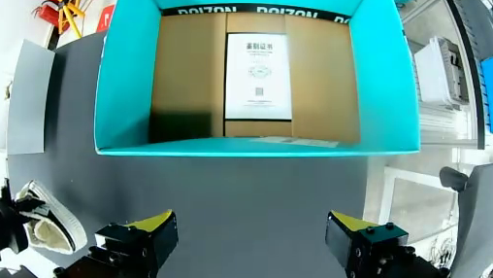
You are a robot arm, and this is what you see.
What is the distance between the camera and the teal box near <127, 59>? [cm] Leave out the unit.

24.4

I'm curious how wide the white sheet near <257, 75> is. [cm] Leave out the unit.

11.3

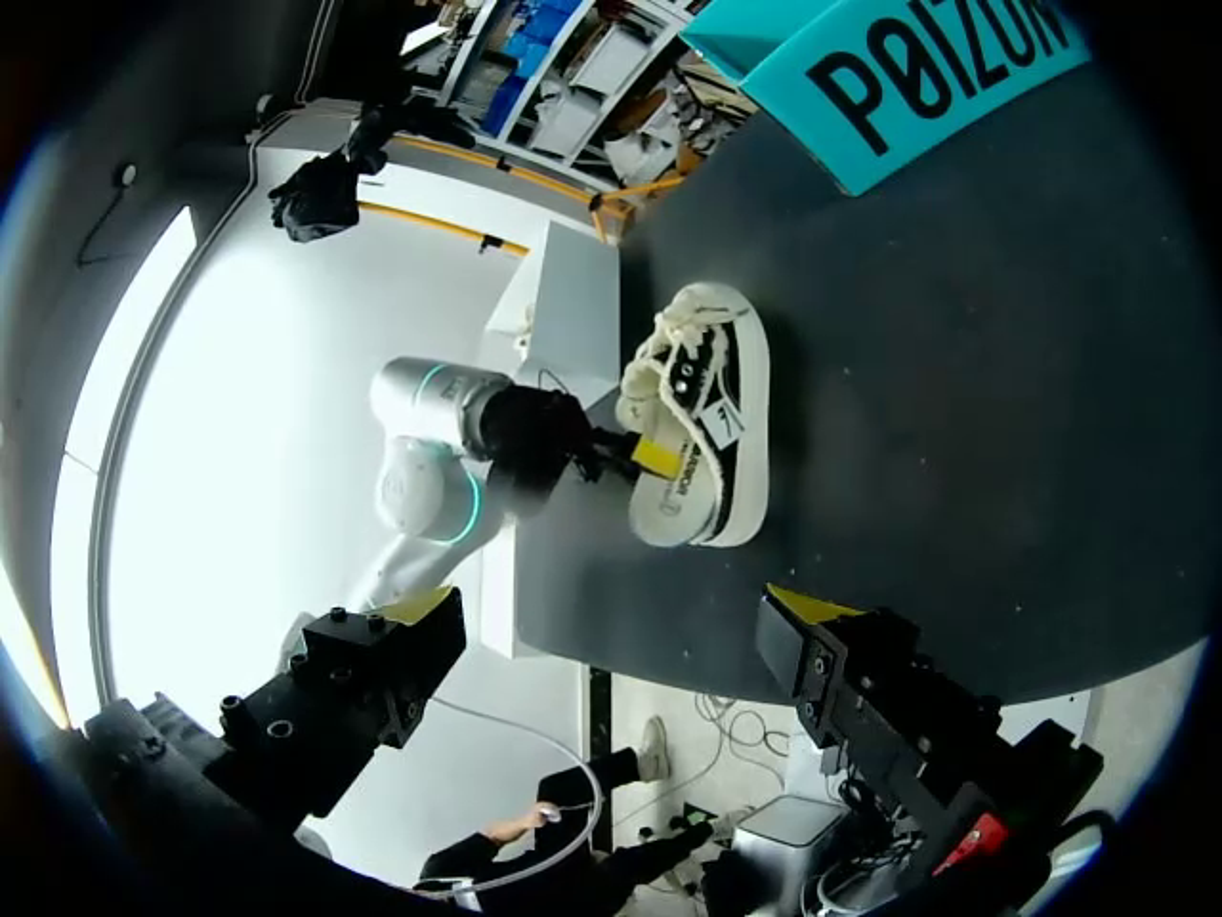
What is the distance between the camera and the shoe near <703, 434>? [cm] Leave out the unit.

29.2

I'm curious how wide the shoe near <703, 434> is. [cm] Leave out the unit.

13.4

